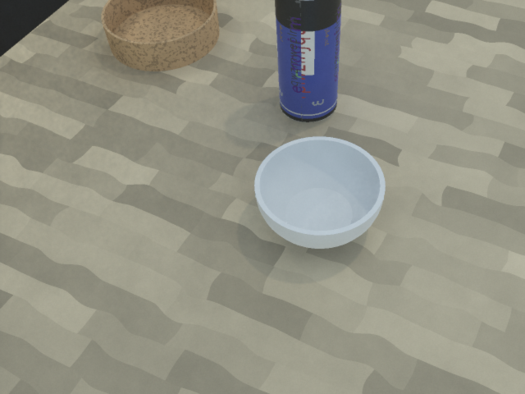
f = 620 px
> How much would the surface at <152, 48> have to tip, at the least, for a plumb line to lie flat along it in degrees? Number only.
1
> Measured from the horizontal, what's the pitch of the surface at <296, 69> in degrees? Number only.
90
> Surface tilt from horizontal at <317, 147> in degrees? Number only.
85
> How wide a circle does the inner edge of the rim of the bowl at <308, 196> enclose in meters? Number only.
0.089
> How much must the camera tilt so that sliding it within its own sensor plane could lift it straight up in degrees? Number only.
50
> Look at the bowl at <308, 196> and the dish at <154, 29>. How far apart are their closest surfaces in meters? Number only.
0.186
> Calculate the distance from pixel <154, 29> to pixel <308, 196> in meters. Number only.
0.288
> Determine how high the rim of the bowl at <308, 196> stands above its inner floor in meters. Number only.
0.037
